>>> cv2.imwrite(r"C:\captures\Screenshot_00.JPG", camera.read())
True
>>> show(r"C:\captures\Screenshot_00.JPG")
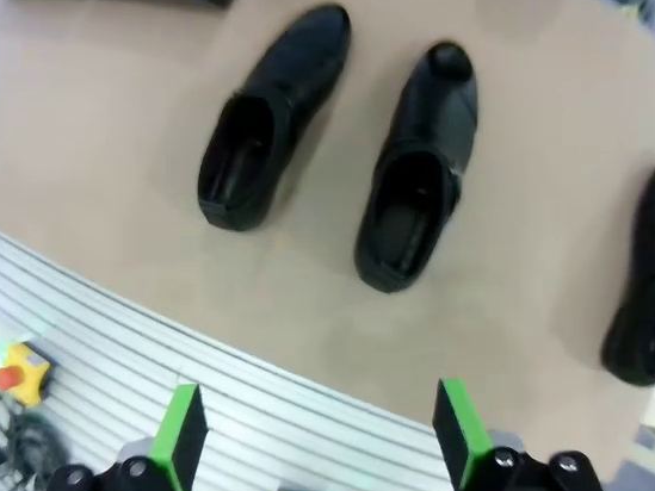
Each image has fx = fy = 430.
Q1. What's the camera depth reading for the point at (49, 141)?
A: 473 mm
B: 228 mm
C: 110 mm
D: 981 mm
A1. A

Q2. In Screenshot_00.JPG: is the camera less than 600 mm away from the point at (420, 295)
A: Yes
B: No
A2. A

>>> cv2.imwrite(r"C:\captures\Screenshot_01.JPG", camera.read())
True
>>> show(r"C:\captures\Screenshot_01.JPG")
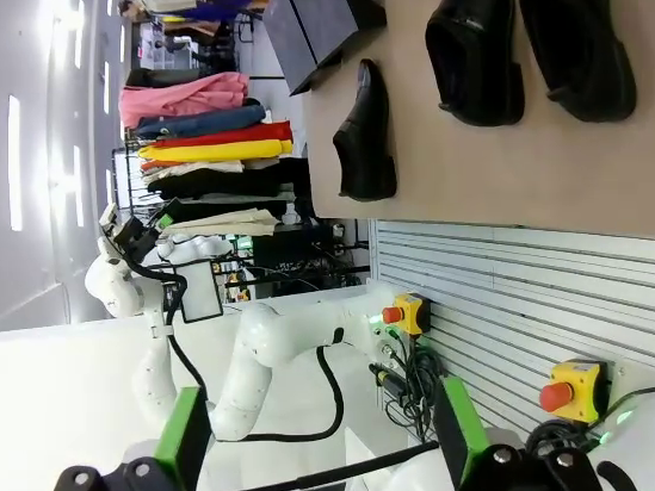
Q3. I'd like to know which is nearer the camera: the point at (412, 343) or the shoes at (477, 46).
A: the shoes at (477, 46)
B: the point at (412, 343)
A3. A

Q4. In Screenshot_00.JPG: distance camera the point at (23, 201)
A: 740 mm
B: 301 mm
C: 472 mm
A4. C

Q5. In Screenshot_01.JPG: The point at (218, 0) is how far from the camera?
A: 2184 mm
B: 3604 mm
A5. B

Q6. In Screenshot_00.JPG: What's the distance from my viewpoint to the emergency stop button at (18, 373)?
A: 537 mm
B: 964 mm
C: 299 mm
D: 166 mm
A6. A

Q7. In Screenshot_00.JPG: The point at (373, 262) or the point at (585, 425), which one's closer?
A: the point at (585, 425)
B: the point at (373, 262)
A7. B

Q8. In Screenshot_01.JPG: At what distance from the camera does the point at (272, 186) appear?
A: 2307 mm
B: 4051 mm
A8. A

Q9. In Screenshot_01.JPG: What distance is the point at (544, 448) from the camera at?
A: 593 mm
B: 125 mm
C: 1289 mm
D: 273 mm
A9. A

